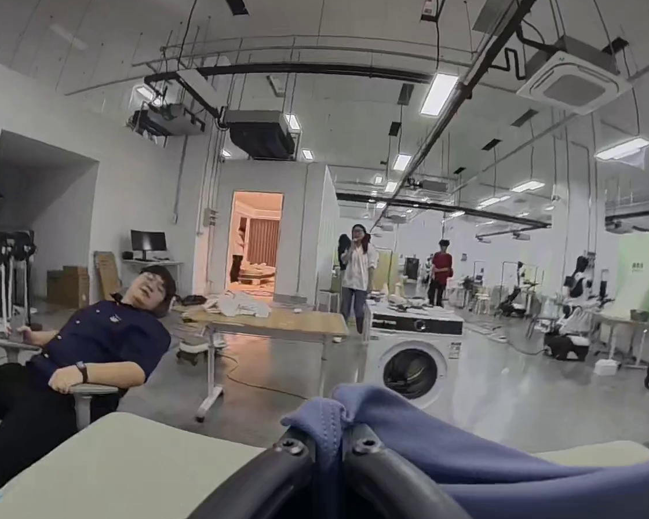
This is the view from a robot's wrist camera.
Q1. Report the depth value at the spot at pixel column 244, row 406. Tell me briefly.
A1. 7.3 feet from the camera.

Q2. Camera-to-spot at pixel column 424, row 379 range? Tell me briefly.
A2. Looks like 6.5 feet.

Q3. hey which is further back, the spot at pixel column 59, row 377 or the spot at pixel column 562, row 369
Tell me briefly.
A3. The spot at pixel column 562, row 369.

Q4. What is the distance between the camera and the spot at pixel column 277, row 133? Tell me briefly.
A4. Its depth is about 18.8 feet.

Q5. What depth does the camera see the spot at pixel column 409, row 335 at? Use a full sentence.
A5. The spot at pixel column 409, row 335 sits about 6.2 feet away.

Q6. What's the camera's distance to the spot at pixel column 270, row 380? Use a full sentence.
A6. The spot at pixel column 270, row 380 sits about 9.1 feet away.

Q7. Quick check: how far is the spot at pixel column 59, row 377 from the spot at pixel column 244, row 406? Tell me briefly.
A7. That's roughly 5.3 feet.

